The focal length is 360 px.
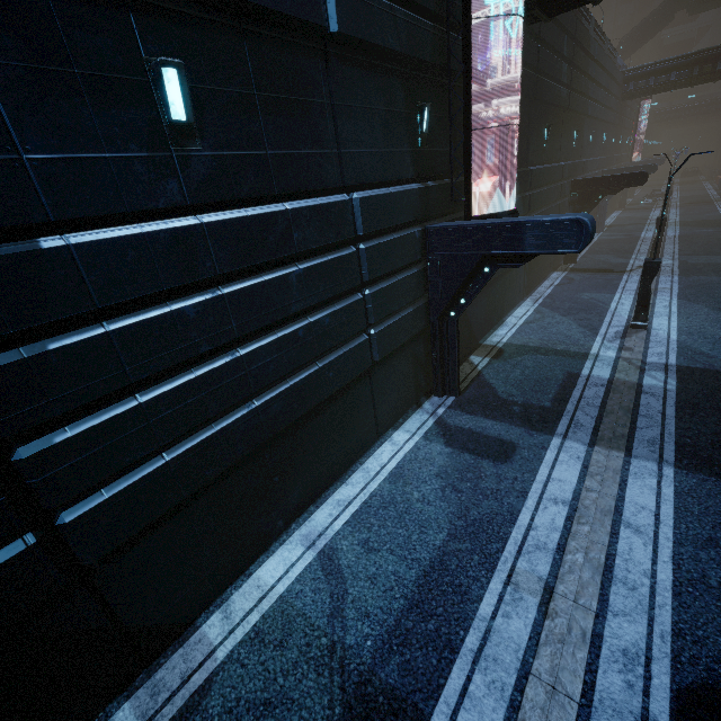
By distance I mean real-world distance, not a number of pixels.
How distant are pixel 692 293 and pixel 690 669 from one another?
664 inches

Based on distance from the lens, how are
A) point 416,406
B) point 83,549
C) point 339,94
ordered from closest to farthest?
point 83,549 → point 339,94 → point 416,406

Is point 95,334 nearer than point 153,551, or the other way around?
point 95,334

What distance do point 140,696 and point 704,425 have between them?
1201 cm

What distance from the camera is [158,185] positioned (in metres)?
4.41

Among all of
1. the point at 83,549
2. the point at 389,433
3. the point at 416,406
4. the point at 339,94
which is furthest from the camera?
the point at 416,406

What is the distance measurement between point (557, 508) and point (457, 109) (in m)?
10.2

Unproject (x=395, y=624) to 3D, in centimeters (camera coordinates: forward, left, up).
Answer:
(544, -54, -398)

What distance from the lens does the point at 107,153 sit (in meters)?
3.97

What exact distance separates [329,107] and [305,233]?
233 cm

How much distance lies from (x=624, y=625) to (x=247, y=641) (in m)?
5.47

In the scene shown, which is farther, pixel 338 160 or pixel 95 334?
pixel 338 160

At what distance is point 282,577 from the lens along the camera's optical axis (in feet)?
20.9

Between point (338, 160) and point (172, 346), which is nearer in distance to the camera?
point (172, 346)

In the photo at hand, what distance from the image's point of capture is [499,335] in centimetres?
1456

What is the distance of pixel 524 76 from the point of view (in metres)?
12.7

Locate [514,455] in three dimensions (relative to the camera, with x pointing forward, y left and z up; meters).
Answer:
(8.31, -3.55, -2.20)

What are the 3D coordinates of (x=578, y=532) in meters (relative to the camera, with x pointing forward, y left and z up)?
(6.37, -3.85, -3.04)

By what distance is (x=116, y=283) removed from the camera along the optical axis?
4.05m

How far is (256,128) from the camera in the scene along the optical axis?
530 centimetres

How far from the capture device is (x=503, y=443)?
8742mm

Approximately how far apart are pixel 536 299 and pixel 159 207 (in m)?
17.6

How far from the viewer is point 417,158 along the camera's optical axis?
343 inches
